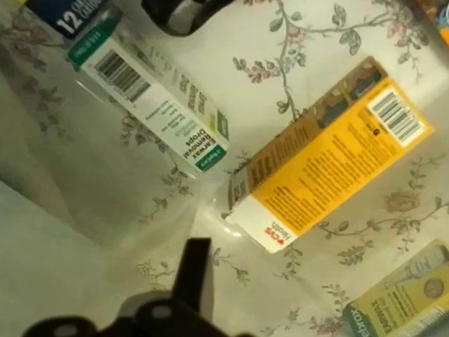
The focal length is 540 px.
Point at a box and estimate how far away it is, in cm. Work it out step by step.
Pixel: (361, 126)
Edge pixels: (239, 226), (402, 92)
Size in pixels = √((402 − 239)² + (226 − 92)²) = 211 px
Physical size ≈ 13.7 cm
Distance = focal length × physical size ÷ size in pixels = 540 × 13.7 ÷ 211 = 35.1 cm
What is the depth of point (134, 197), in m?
0.386
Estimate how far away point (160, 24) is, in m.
0.285
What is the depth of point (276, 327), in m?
0.464
